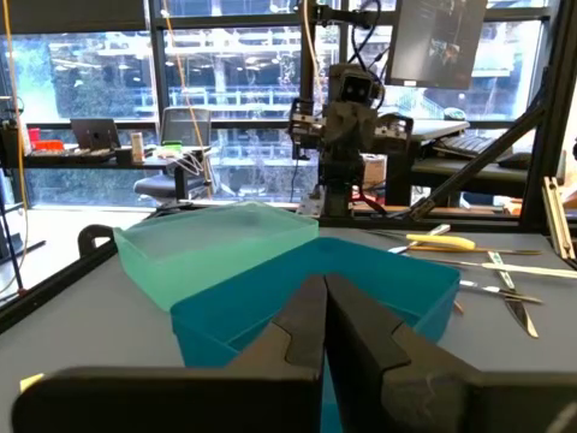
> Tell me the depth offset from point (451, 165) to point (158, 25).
The depth gap between point (451, 165) and the farther point (158, 25) is 2220 mm.
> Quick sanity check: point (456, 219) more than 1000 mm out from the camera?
No
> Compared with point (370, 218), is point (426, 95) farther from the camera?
Yes
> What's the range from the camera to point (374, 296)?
The camera is separated from point (374, 296) by 478 mm.
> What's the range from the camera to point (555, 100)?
The distance between the lens and point (555, 100) is 646 mm.
